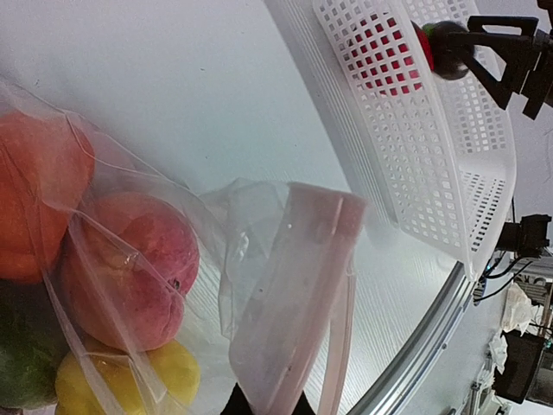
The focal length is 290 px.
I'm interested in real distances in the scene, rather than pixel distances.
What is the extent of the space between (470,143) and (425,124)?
252 millimetres

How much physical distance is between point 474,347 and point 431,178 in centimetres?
62.8

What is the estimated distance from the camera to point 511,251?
18.12 inches

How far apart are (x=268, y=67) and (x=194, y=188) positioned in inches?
4.56

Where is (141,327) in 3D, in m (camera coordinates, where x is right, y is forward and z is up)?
(-0.069, 0.140, -0.068)

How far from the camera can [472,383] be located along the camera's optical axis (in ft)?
1.997

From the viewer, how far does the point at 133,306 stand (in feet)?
0.456

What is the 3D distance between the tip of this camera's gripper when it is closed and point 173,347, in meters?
0.094

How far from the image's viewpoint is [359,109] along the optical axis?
27.6 centimetres

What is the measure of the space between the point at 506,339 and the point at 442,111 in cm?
92.1

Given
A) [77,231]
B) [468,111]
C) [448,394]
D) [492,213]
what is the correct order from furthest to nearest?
[448,394]
[468,111]
[492,213]
[77,231]

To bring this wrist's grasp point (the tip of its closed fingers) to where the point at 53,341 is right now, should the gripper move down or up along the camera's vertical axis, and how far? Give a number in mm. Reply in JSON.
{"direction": "down", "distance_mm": 39}

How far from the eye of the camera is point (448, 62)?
22.2 centimetres

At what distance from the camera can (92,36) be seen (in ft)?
0.498

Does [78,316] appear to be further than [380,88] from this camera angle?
No

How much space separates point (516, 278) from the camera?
70.9 centimetres

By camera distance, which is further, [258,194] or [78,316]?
[258,194]

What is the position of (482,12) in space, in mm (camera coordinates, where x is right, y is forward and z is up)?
(443, 405, 392)

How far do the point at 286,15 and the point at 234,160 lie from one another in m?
0.148

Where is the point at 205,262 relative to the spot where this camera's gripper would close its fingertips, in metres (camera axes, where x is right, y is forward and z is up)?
(-0.045, 0.111, 0.010)

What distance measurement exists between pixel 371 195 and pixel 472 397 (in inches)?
33.48

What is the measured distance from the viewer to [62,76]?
5.69 inches

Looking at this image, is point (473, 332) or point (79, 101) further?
point (473, 332)

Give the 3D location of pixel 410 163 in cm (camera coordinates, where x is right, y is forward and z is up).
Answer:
(12.8, 24.2, 3.5)

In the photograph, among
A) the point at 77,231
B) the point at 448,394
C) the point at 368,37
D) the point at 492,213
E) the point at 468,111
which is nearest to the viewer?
the point at 77,231

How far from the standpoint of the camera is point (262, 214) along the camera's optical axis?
22.6 cm

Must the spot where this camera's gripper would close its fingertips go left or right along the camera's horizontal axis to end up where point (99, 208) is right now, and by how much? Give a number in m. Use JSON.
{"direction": "left", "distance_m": 0.091}
